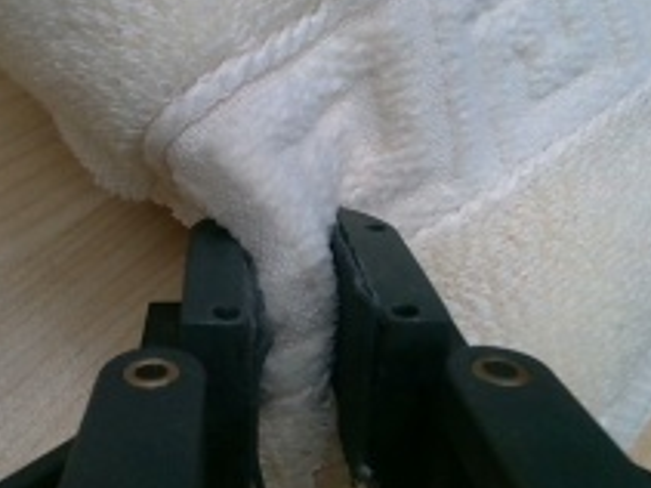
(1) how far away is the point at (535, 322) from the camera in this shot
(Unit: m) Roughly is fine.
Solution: About 0.11 m.
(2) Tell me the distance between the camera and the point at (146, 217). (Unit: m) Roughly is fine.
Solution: About 0.14 m.
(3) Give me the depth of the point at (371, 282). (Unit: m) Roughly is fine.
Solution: About 0.08 m.
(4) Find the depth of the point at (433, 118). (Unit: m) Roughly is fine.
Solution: About 0.11 m.
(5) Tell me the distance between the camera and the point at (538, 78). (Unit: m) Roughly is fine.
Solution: About 0.13 m.
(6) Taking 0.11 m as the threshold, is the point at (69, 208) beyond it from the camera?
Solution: Yes.
